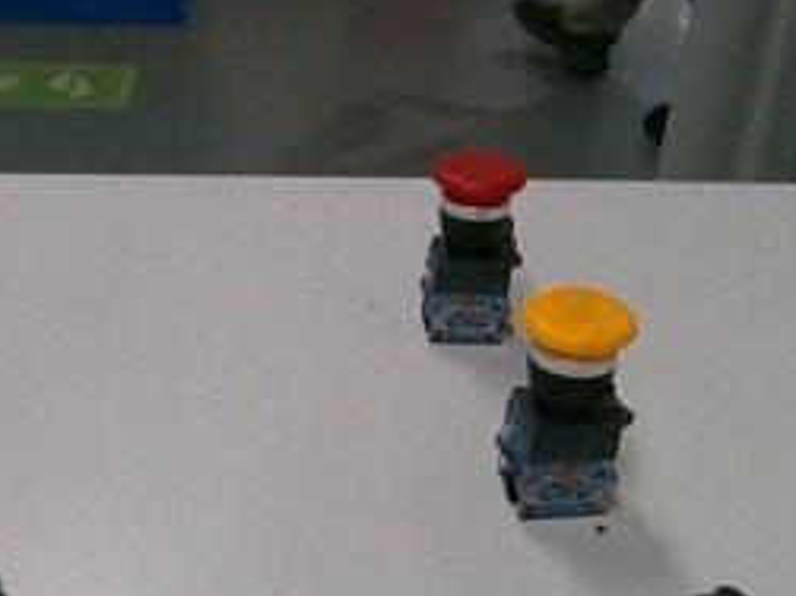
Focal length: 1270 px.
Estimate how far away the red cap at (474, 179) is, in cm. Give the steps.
Real span ≈ 3.6 cm
Endpoints: (436, 179), (524, 179)
Span in the image = 524 - 436 = 88 px
Distance from the camera = focal length * real span / span in the image = 1270 * 3.6 / 88 = 52.0 cm
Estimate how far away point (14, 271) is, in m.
0.596
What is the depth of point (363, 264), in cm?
59.9
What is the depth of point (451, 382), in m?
0.513
